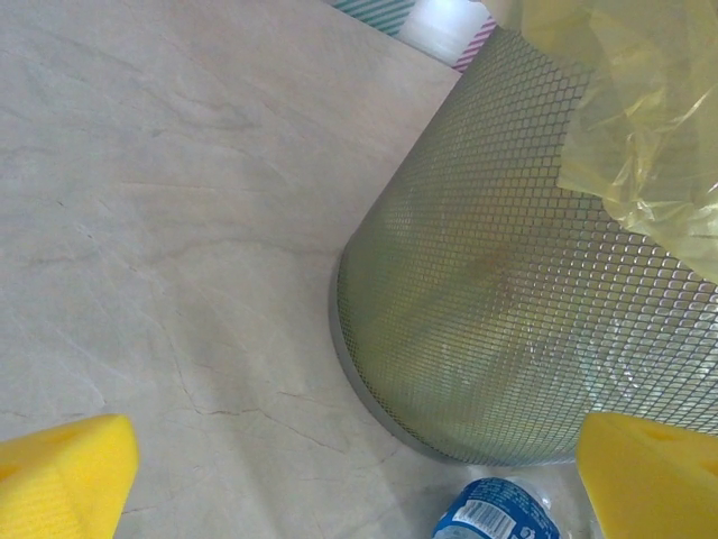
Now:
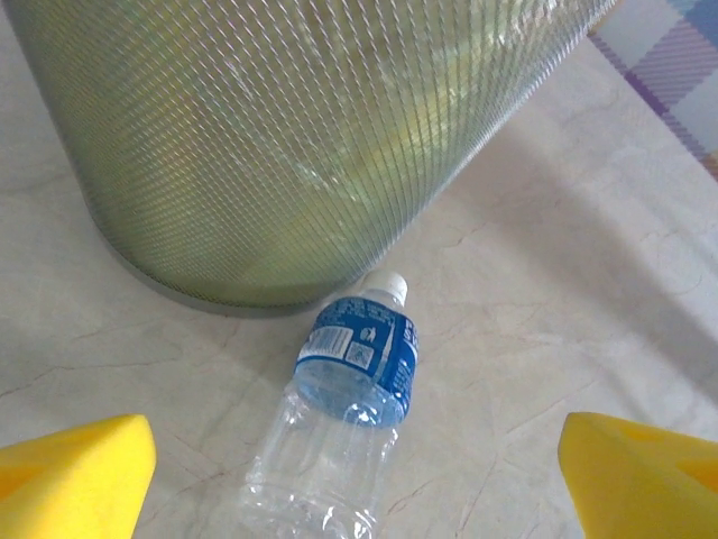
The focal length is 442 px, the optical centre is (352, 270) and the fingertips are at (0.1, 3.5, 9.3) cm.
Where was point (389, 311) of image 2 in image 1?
[549, 521]
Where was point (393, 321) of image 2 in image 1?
[550, 532]
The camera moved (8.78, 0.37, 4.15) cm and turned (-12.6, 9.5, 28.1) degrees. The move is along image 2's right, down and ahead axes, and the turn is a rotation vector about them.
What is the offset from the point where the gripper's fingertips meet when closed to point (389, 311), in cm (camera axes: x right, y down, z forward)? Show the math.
Same point in image 1: (549, 521)
Lens distortion: small
Without the rotation = (549, 521) rotated by (12.6, -9.5, -28.1) degrees = (518, 310)
Disparity in x = 518 − 389 = 129 px
Pixels from centre = 518 − 352 = 166 px
Depth = (focal length × move right − pixels from centre × move ahead) ÷ disparity = (442 × 8.78 − 166 × 4.15) ÷ 129 = (3880.76 − 688.9) ÷ 129 = 3191.86 ÷ 129 = 24.7 cm
Right of the camera = (x − centre x) × depth ÷ focal length = (389 − 352) × 24.7 ÷ 442 = 2.1 cm
Down from the camera = (y − centre y) × depth ÷ focal length = (311 − 270) × 24.7 ÷ 442 = 2.3 cm
From the fingertips = (right, down, depth) − fingertips = (2.1, 2.3, 24.7) − (0.1, 3.5, 9.3) = (2.0, -1.2, 15.4) cm
Between the fingers? no
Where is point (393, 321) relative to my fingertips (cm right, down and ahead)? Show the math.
Same point in image 1: (550, 532)
Lens distortion: small
Without the rotation = (550, 532) rotated by (12.6, -9.5, -28.1) degrees = (522, 317)
Disparity in x = 522 − 393 = 129 px
Pixels from centre = 522 − 352 = 170 px
Depth = (focal length × move right − pixels from centre × move ahead) ÷ disparity = (442 × 8.78 − 170 × 4.15) ÷ 129 = (3880.76 − 705.5) ÷ 129 = 3175.26 ÷ 129 = 24.6 cm
Right of the camera = (x − centre x) × depth ÷ focal length = (393 − 352) × 24.6 ÷ 442 = 2.3 cm
Down from the camera = (y − centre y) × depth ÷ focal length = (321 − 270) × 24.6 ÷ 442 = 2.8 cm
From the fingertips = (right, down, depth) − fingertips = (2.3, 2.8, 24.6) − (0.1, 3.5, 9.3) = (2.2, -0.7, 15.3) cm
Between the fingers? no
